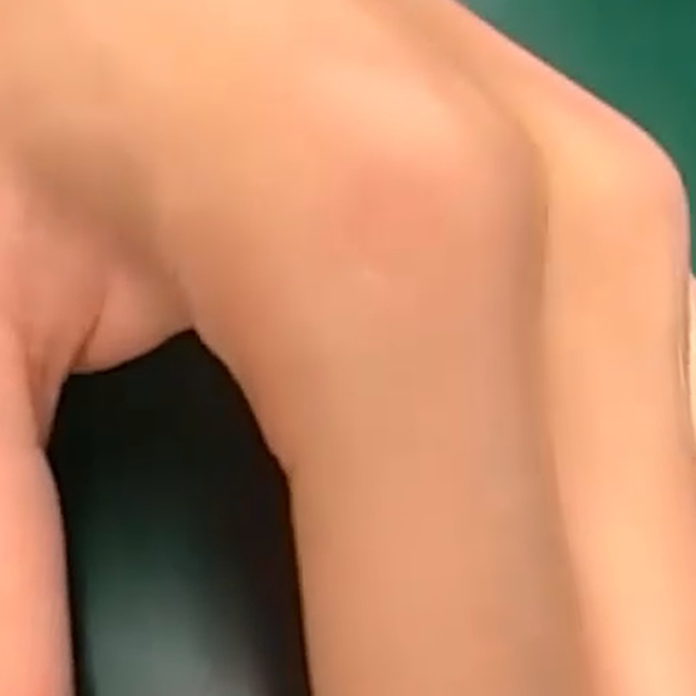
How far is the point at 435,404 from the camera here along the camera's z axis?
0.08 meters

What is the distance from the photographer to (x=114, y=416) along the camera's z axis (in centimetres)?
14.1

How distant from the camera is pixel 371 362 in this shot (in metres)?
0.08

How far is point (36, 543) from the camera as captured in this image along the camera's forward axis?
0.10 metres

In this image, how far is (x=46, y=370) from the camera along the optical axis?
0.11m

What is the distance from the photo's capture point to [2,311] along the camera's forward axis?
0.10 metres

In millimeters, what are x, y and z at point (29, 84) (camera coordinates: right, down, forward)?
(-30, -25, 101)

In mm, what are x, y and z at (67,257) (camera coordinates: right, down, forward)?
(-27, -9, 105)

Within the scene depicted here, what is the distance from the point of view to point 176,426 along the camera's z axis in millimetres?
142

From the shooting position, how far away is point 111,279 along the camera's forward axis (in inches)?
4.05

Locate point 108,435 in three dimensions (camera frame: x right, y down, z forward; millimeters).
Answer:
(-30, 11, 142)

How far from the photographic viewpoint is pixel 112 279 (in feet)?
0.34
